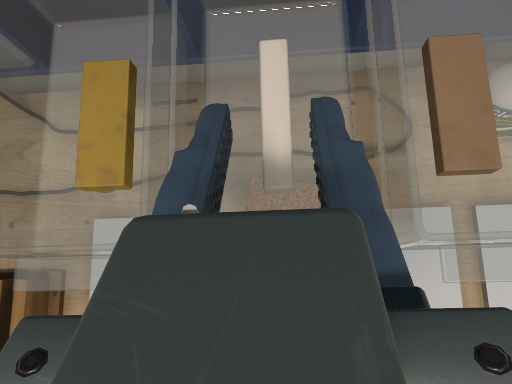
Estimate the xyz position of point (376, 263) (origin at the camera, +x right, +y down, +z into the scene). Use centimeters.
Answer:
(2.5, 1.5, 8.4)

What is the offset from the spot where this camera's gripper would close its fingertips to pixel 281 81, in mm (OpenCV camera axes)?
(8, -29, 47)

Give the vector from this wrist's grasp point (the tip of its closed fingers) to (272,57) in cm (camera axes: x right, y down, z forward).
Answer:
(0.3, -4.3, 5.1)

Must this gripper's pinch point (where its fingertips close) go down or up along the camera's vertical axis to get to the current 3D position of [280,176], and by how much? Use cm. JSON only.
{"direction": "down", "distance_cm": 2.2}

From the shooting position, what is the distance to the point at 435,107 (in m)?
0.208

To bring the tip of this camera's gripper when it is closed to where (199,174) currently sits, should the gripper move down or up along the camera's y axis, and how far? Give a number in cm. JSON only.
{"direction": "down", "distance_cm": 2.5}

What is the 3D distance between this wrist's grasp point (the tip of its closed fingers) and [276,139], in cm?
4.2

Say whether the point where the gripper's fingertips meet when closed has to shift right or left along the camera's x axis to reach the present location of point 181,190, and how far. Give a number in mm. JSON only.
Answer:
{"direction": "left", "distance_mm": 27}

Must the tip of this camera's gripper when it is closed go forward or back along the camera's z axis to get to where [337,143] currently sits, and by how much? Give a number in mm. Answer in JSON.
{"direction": "back", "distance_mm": 40}

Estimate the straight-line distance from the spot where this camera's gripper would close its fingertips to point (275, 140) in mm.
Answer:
41

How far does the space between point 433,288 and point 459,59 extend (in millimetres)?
364

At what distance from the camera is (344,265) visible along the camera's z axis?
1.67 inches

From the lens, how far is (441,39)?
0.701ft

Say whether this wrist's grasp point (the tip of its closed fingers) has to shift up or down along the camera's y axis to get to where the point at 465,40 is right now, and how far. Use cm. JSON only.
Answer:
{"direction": "up", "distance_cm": 5.0}

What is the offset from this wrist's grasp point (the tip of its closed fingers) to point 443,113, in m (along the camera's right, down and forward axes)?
(0.091, -0.010, 0.040)

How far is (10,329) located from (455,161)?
0.528 m

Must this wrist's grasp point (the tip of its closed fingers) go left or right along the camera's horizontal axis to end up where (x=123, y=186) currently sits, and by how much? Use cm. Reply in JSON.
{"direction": "left", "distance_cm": 7.8}

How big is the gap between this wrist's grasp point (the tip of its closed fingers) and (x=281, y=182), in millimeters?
45

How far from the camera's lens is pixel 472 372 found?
54 mm

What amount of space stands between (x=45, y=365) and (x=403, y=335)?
0.054 meters
